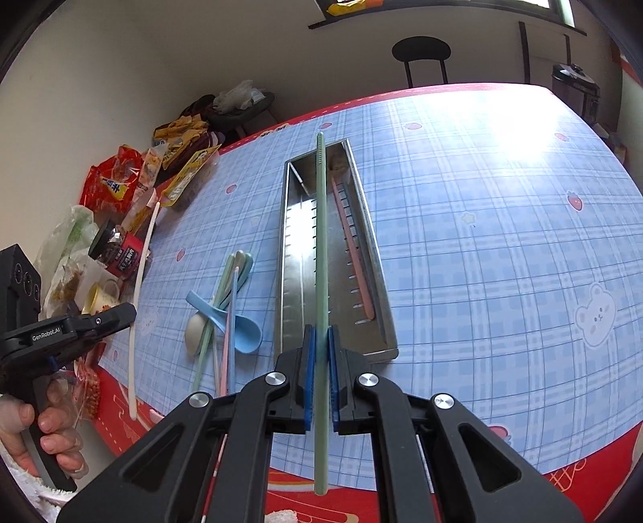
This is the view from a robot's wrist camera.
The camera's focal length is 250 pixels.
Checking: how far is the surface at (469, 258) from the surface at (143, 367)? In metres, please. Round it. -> The direct distance between the surface at (469, 258) and the surface at (143, 367) works out to 0.48 metres.
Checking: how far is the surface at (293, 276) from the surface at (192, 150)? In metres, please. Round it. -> The direct distance between the surface at (293, 276) and the surface at (192, 150) works out to 0.84 metres.
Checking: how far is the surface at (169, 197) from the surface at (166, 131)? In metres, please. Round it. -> The direct distance between the surface at (169, 197) and the surface at (166, 131) works out to 0.69 metres.
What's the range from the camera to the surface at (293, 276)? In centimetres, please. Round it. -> From where the picture was taken, the surface at (293, 276) is about 25 centimetres away.
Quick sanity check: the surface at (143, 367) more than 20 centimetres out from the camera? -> yes
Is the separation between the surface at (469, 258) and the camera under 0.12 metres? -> no
